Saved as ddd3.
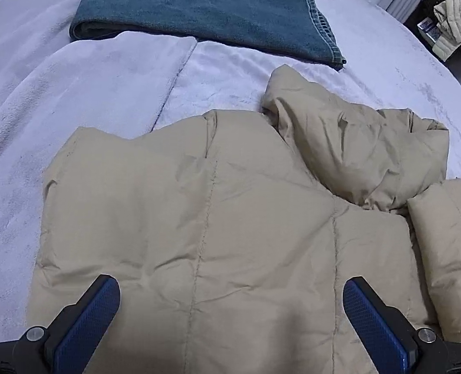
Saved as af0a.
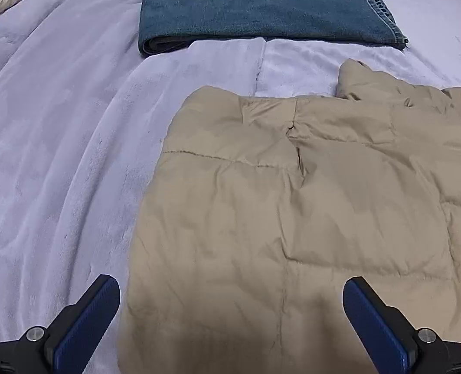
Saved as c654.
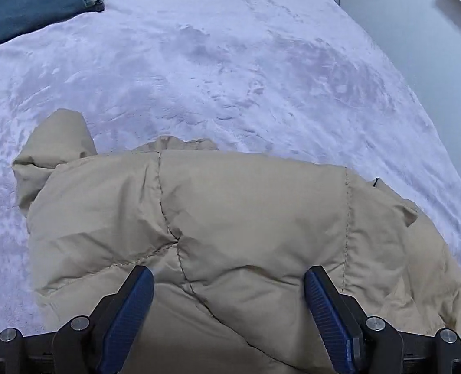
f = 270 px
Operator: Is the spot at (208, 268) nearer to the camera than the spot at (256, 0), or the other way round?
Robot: the spot at (208, 268)
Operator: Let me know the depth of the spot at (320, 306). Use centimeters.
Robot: 9.4 centimeters
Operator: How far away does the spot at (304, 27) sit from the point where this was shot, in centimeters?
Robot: 55.5 centimeters
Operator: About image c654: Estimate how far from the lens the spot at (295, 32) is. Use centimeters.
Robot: 52.1 centimeters
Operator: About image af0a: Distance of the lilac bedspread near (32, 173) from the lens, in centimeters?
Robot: 25.3 centimeters
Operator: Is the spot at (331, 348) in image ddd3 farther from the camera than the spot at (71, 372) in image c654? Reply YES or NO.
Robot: YES
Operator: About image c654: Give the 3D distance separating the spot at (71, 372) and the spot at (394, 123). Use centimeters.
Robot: 56.1 centimeters
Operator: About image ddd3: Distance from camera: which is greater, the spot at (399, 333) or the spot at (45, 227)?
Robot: the spot at (45, 227)
